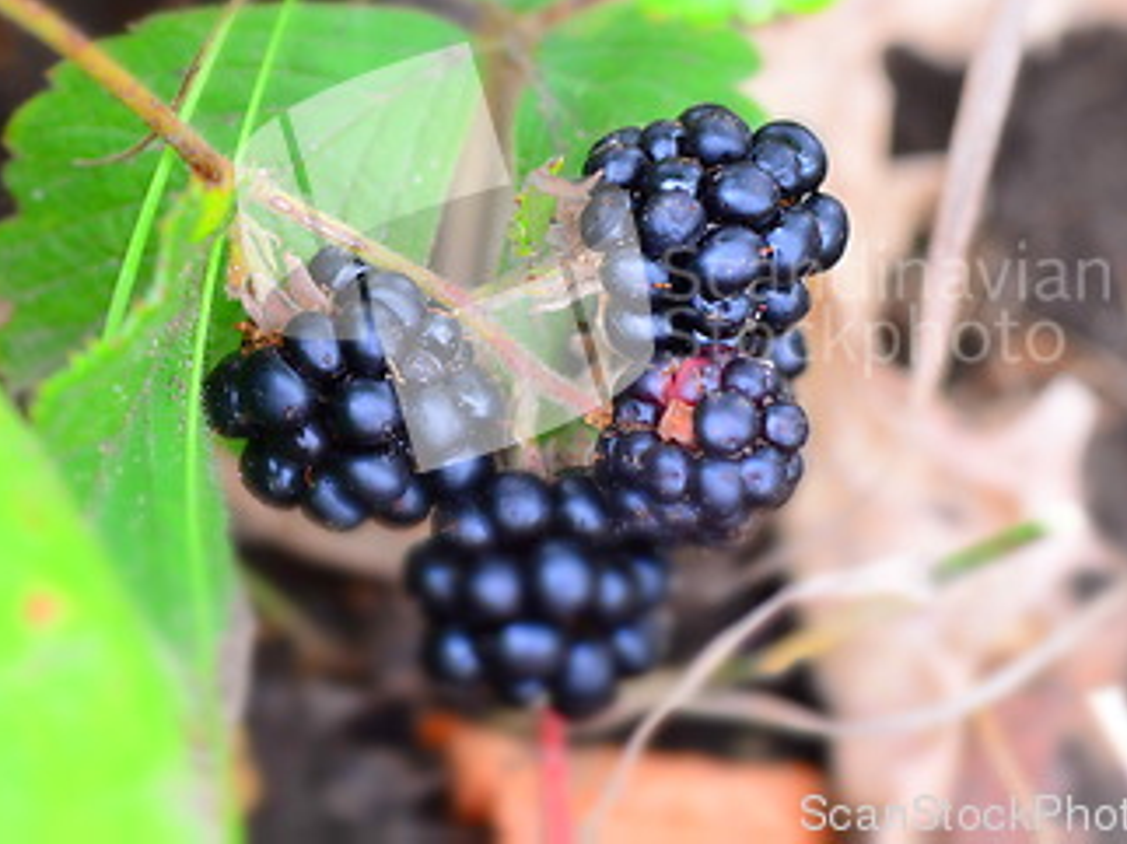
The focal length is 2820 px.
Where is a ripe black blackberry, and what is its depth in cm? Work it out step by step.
Location: (358, 400)
Edges: (208, 376), (502, 425)
Apparent size = √((502 − 208)² + (425 − 376)²) = 298 px
Physical size ≈ 2.0 cm
Distance from the camera = focal length × physical size / apparent size = 2820 × 2.0 / 298 = 18.9 cm
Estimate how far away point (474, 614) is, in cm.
22.8
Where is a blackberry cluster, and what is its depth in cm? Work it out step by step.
Location: (656, 443)
Edges: (334, 527), (845, 218)
Apparent size = √((845 − 334)² + (527 − 218)²) = 597 px
Physical size ≈ 4.0 cm
Distance from the camera = focal length × physical size / apparent size = 2820 × 4.0 / 597 = 18.9 cm
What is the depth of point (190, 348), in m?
0.193
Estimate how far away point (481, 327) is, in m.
0.191
